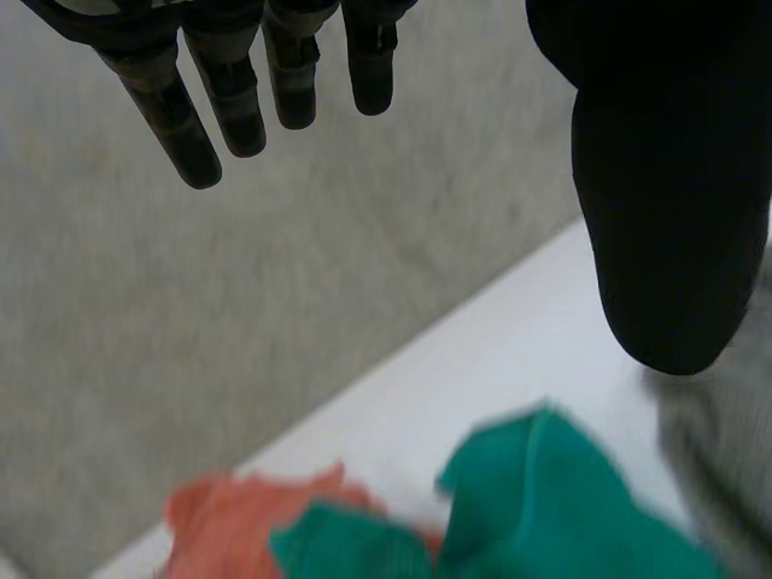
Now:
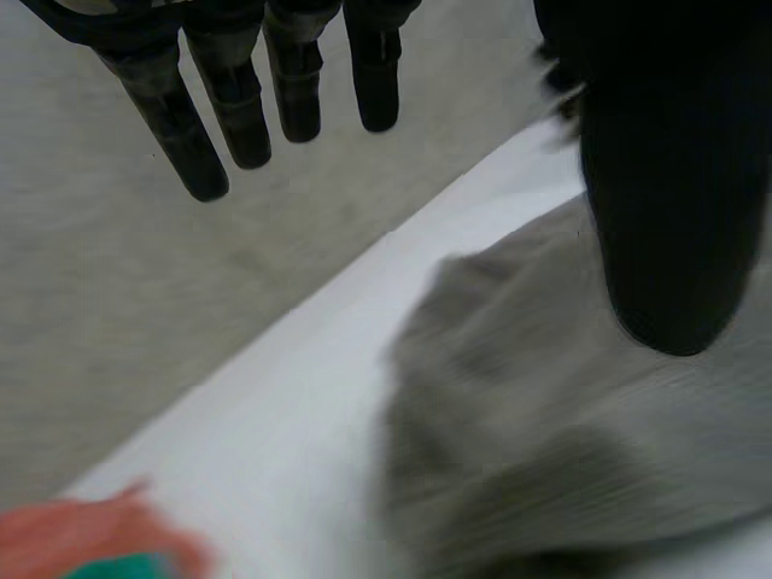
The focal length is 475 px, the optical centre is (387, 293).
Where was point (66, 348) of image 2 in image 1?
[252, 327]
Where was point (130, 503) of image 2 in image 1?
[353, 487]
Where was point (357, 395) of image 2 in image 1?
[599, 400]
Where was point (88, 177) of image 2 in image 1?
[283, 165]
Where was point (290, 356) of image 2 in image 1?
[477, 354]
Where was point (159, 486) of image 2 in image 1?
[359, 473]
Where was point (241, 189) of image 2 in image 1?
[416, 183]
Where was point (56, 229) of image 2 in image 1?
[252, 213]
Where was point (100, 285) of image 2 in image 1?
[285, 269]
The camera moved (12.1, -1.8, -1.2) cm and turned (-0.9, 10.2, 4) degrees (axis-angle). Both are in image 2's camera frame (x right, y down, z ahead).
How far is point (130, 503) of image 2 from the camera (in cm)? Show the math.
In image 1: (353, 487)
Lens distortion: small
Corrected for the turn = (353, 487) rotated by (0.9, -10.2, -4) degrees = (280, 488)
Parallax in x = 280 - 130 = 150 px
Pixels from centre = 280 - 387 = -107 px
Depth = (focal length × move right - pixels from centre × move ahead) / parallax = (475 × 12.1 - (-107) × (-1.2)) / 150 = (5747.5 - 128.4) / 150 = 5619.1 / 150 = 37.5 cm
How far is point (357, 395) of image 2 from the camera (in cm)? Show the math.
In image 1: (599, 400)
Lens distortion: small
Corrected for the turn = (599, 400) rotated by (0.9, -10.2, -4) degrees = (510, 375)
Parallax in x = 510 - 357 = 153 px
Pixels from centre = 510 - 387 = 123 px
Depth = (focal length × move right - pixels from centre × move ahead) / parallax = (475 × 12.1 - 123 × (-1.2)) / 153 = (5747.5 - (-147.6)) / 153 = 5895.1 / 153 = 38.5 cm
